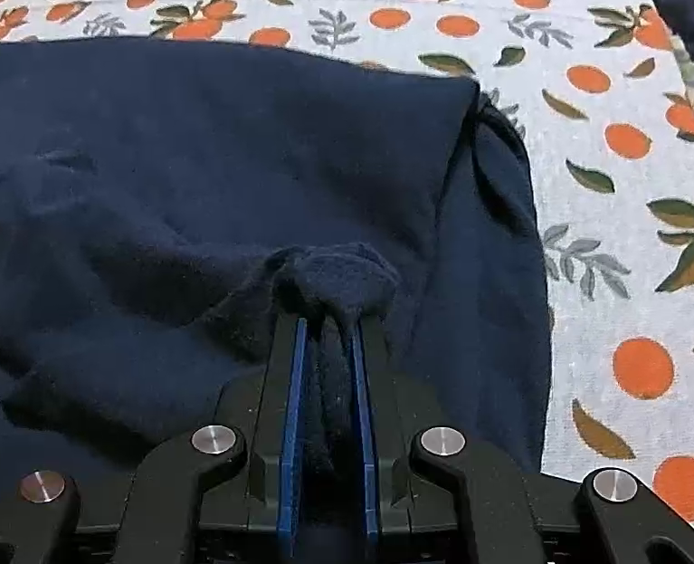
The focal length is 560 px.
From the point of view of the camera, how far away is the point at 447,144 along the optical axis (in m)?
0.175

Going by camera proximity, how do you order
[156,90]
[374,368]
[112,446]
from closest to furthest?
[374,368]
[112,446]
[156,90]

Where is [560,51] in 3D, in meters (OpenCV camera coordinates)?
(0.103, -0.106, 0.235)

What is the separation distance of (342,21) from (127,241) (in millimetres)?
173

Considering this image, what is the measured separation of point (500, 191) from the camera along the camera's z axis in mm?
172

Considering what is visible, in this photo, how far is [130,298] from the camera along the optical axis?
147 millimetres

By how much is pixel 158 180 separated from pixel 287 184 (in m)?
0.046

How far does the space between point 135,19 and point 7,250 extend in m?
0.189

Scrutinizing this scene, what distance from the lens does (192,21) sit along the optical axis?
0.887ft

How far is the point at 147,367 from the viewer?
0.140 m

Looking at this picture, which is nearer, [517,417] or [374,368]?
[374,368]

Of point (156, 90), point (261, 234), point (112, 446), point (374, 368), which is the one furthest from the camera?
point (156, 90)

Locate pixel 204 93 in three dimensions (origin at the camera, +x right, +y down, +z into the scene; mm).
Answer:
(-55, -72, 202)

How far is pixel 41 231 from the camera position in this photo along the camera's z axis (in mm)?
153

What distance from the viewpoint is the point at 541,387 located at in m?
0.145

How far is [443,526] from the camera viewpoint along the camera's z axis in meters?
0.070

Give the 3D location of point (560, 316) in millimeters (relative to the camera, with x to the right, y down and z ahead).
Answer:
(65, 12, 162)

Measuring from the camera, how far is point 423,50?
0.239m

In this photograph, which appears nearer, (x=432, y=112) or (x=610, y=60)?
(x=432, y=112)

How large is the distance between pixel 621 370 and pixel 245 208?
0.127 metres

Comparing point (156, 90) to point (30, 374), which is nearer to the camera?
point (30, 374)

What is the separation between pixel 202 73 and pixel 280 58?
1.30 inches

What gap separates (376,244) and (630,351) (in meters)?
0.084
